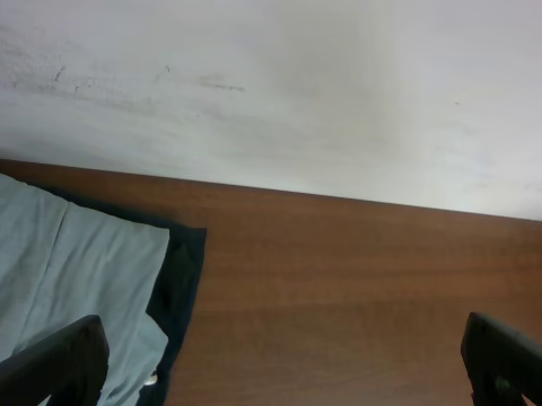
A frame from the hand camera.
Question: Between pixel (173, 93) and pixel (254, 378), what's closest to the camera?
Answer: pixel (173, 93)

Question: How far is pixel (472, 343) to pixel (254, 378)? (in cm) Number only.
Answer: 33.6

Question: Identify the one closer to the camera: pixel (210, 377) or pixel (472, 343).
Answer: pixel (472, 343)

